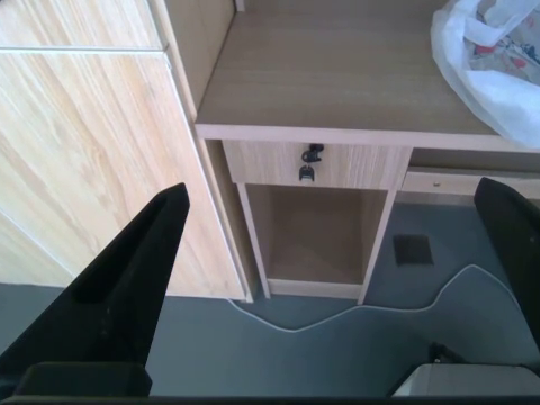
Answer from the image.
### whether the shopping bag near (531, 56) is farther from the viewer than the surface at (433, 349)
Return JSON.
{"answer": false}

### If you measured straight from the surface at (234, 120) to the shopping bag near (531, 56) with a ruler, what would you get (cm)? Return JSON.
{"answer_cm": 51}

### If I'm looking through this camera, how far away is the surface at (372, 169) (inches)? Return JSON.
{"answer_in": 24}

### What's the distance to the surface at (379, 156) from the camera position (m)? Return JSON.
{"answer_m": 0.57}

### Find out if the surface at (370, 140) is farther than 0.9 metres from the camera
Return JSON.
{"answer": false}

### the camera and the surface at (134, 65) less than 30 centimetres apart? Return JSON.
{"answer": false}

